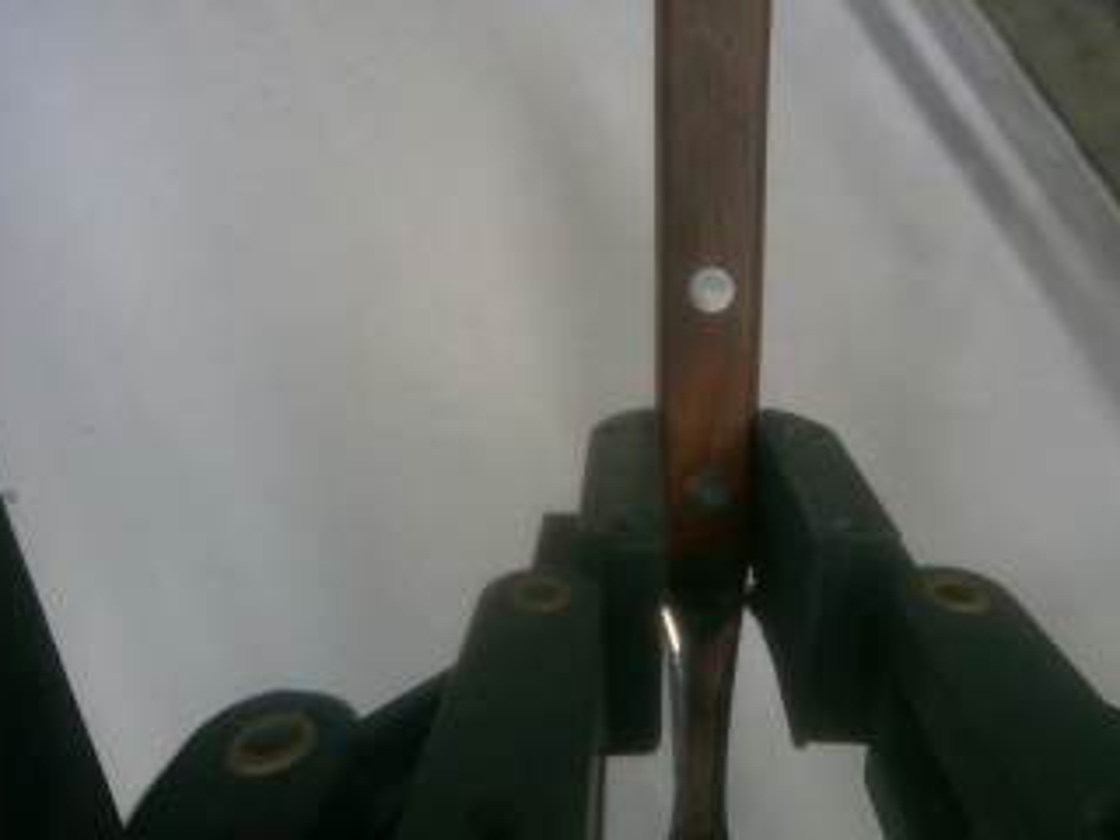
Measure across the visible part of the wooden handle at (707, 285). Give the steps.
Real size ≈ 1.1 cm
Endpoints: (659, 285), (761, 285)
Size in pixels = 761 - 659 = 102 px
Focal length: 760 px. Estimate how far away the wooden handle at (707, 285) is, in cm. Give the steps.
Distance from the camera = focal length * real size / size in pixels = 760 * 1.1 / 102 = 8.2 cm
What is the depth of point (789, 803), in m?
0.148
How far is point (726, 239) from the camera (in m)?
0.084
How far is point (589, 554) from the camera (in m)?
0.071
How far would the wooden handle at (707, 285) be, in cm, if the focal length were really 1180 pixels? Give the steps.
Distance from the camera = focal length * real size / size in pixels = 1180 * 1.1 / 102 = 12.7 cm
